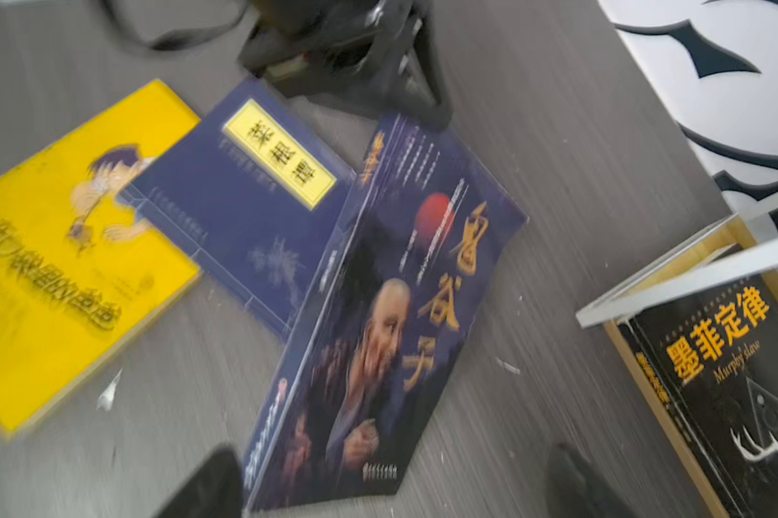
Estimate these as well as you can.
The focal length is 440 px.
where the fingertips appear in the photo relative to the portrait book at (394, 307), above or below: below
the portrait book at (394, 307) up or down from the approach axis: down
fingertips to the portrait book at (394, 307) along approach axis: 0.149m
